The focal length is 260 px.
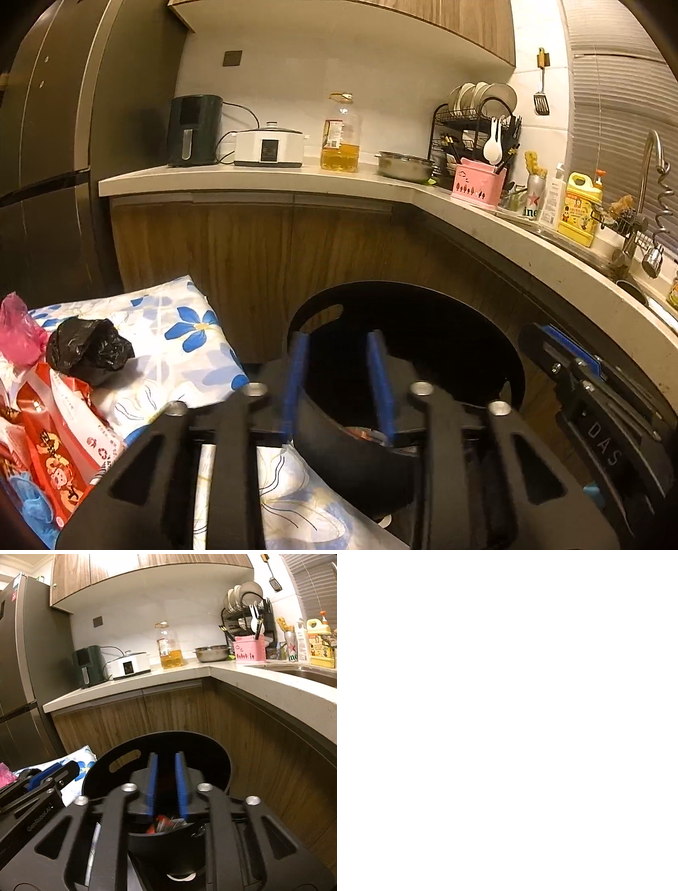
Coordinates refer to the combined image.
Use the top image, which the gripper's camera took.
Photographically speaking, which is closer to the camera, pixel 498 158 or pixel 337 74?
pixel 498 158

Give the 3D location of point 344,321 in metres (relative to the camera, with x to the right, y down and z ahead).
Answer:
(0.010, 0.055, 0.318)

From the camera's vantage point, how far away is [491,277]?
1.452 feet

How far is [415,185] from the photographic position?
913mm

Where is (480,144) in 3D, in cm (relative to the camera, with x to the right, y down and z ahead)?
(57.6, -53.0, 83.3)

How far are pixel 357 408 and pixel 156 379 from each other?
10.44 inches

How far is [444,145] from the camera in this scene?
111.9cm

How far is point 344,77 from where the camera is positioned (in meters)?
0.994

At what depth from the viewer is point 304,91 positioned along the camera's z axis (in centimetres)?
99.6

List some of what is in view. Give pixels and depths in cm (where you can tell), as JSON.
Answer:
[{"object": "knotted black trash bag", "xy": [89, 356]}, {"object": "pink bag", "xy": [19, 334]}, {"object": "flowered cloth", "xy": [182, 339], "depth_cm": 29.0}, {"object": "round black bin", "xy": [422, 293], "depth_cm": 31.2}]

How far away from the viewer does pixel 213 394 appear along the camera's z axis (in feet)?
0.736

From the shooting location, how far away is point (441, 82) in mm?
1046

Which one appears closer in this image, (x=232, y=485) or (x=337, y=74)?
(x=232, y=485)

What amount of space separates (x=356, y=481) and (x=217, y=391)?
0.528 ft

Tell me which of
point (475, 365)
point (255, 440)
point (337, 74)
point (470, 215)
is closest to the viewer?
point (255, 440)

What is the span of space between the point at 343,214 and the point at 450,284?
14.09 inches

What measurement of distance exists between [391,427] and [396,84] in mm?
1437

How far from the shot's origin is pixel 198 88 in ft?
2.856
